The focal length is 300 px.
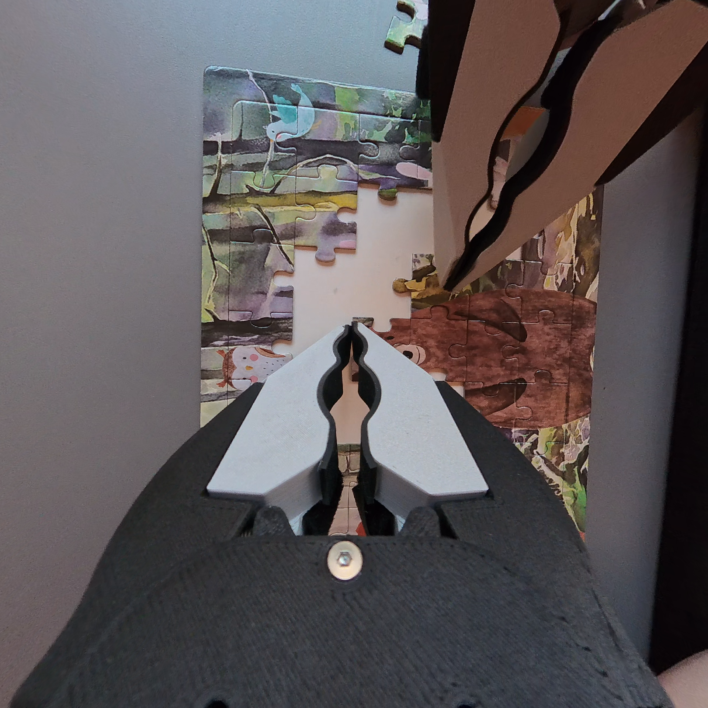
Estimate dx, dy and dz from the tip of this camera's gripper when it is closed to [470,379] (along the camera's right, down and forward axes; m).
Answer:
(0.065, 0.028, 0.012)

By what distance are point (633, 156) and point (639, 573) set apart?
231 millimetres

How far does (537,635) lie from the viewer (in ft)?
0.138

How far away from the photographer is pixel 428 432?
0.079 meters

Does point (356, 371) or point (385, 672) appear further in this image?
point (356, 371)

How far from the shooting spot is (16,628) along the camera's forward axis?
0.467ft

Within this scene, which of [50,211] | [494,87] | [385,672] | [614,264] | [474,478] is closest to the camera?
[385,672]

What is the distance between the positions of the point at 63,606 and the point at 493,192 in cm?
30.3

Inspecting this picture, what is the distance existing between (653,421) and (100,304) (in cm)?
31.1

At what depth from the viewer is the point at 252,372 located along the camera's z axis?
15.1 centimetres

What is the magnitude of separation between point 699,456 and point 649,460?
22 mm

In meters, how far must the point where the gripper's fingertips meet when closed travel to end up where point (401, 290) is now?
0.033

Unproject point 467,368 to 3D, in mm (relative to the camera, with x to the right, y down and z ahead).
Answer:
(63, 8, 164)

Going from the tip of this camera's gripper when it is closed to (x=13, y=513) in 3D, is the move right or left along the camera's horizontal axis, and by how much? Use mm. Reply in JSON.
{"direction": "left", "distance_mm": 160}

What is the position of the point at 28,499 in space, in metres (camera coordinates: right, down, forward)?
(-0.154, 0.069, 0.141)

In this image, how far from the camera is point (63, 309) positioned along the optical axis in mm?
140

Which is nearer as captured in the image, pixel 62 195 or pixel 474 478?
pixel 474 478

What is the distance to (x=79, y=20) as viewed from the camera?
0.446 ft

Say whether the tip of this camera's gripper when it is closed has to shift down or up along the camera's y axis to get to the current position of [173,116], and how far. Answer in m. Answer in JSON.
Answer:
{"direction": "up", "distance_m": 0.099}

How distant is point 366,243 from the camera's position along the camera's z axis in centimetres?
15.6

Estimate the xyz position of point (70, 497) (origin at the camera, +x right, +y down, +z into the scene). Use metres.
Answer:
(-0.136, 0.069, 0.143)

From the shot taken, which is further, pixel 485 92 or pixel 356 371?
pixel 356 371

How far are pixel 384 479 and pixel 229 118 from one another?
0.579 ft

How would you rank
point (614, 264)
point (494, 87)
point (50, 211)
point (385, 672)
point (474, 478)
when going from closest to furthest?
1. point (385, 672)
2. point (474, 478)
3. point (494, 87)
4. point (50, 211)
5. point (614, 264)

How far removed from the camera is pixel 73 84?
0.448 feet

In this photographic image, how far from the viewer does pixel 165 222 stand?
14.4 cm

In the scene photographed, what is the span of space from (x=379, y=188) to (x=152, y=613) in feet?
0.569
